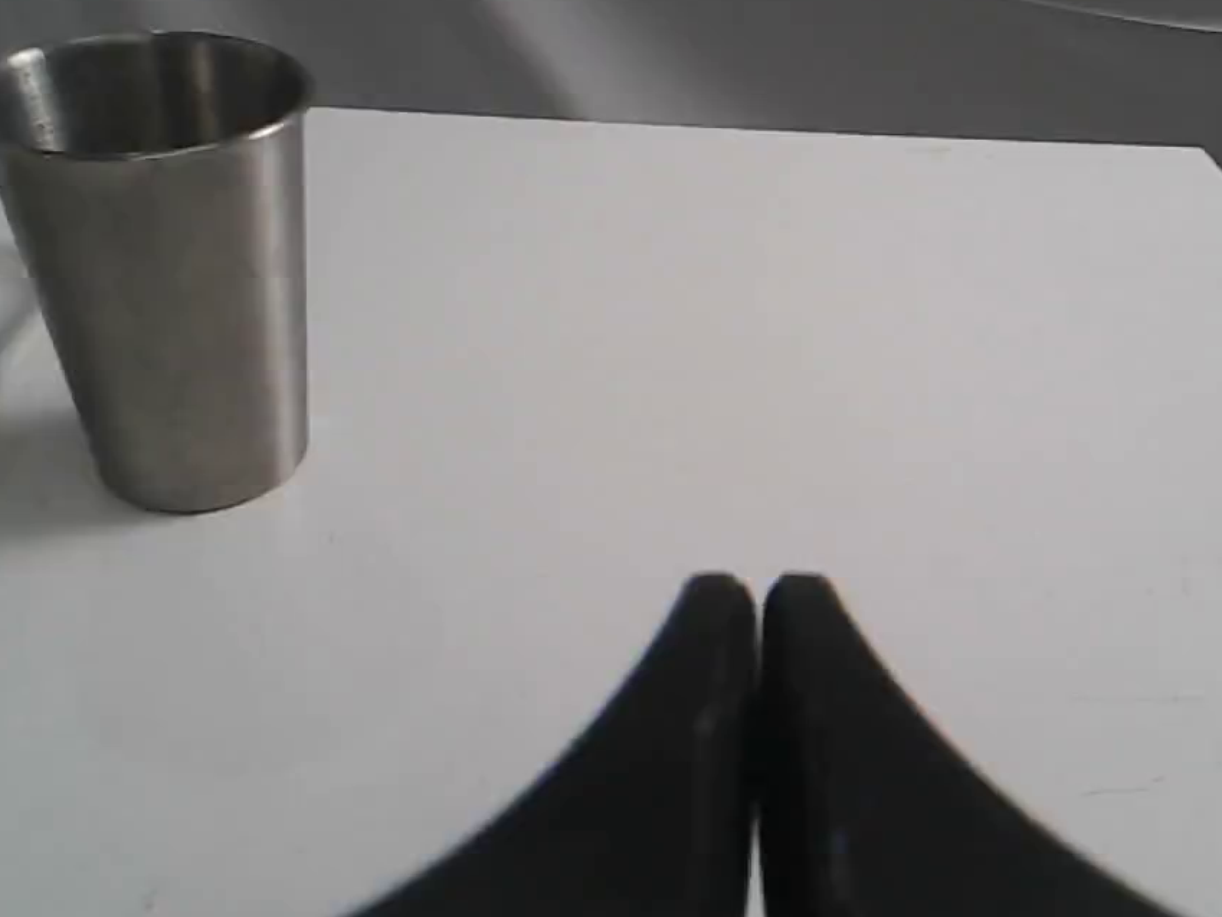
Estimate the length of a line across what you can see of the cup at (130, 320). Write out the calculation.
Real size ≈ 13.4 cm
Endpoints: (130, 36), (130, 503)
Apparent size = 503 − 36 = 467 px
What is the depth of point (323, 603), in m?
0.358
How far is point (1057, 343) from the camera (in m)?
0.524
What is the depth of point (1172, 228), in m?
0.631
